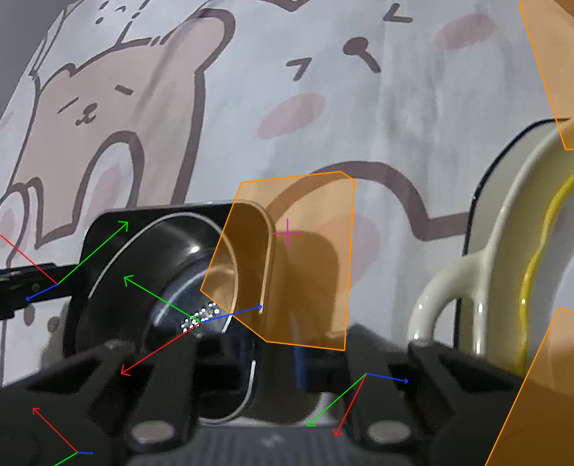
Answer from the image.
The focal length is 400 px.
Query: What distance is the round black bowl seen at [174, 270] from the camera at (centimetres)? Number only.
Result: 20.4
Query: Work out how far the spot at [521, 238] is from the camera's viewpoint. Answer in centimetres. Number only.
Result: 12.4
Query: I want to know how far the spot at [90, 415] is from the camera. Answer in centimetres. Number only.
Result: 5.7
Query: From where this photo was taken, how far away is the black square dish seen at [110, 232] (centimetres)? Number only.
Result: 21.1
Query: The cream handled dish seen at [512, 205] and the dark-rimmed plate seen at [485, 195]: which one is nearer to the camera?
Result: cream handled dish
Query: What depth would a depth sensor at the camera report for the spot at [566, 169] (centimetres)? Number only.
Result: 12.2
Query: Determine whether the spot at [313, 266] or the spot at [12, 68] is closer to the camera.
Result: spot at [313, 266]
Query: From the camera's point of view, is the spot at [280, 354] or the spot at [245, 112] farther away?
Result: spot at [245, 112]
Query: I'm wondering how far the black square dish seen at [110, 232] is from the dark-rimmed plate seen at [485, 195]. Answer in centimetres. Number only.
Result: 19.3
